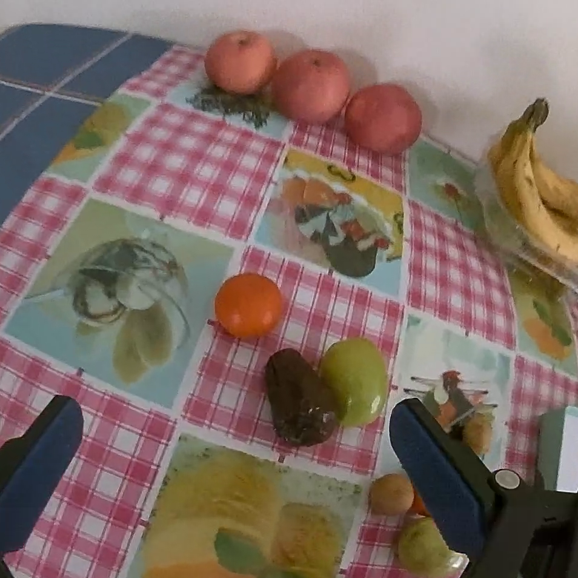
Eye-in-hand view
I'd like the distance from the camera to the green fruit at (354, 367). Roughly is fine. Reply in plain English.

The distance between the lens and the green fruit at (354, 367) is 19 centimetres.

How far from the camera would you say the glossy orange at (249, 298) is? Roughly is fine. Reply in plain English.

The estimated depth of the glossy orange at (249, 298) from the camera is 20 centimetres.

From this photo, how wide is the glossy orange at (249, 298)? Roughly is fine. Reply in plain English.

A gripper closing on the glossy orange at (249, 298) needs an opening of about 4 centimetres.

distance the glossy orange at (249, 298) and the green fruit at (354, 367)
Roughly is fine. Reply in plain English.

As the crow flies, the glossy orange at (249, 298) to the green fruit at (354, 367) is 7 centimetres.

